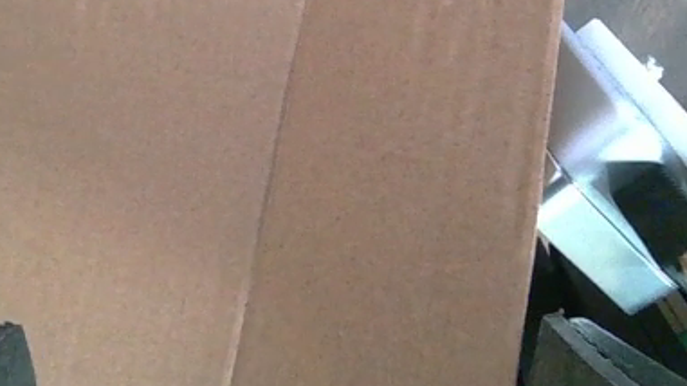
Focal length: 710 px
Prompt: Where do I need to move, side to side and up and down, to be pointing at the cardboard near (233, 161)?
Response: 0.3 in left / 0.5 in up

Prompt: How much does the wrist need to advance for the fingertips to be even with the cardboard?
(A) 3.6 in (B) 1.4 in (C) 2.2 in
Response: (B)

